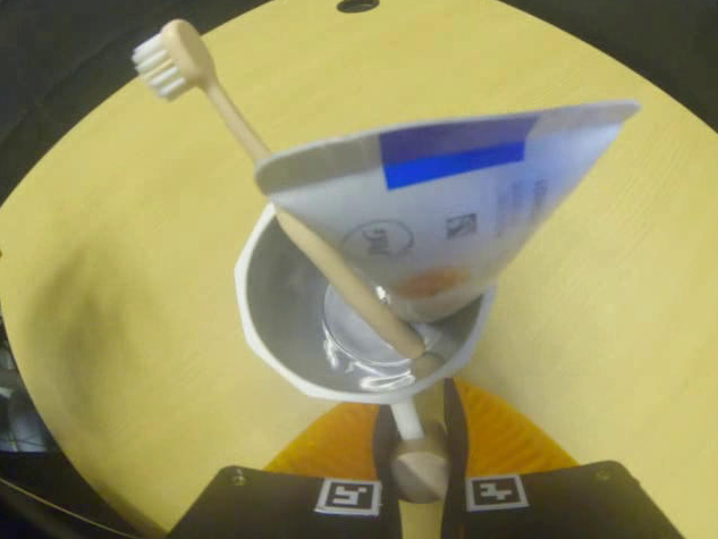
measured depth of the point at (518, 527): 53 mm
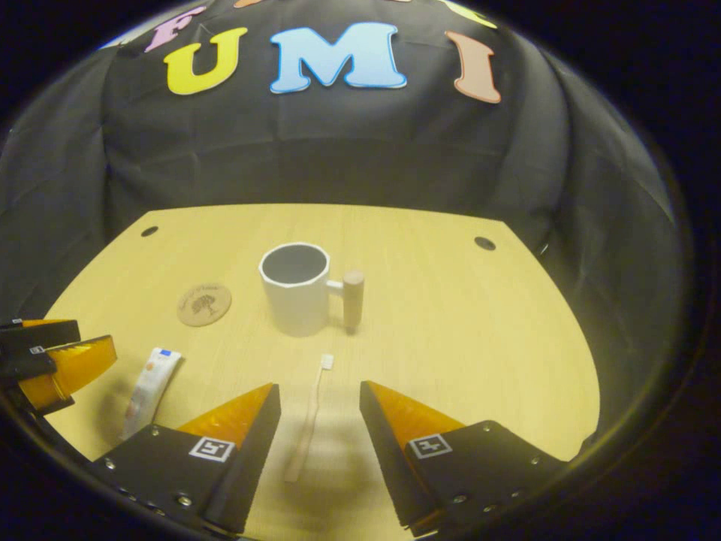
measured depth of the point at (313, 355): 260 mm
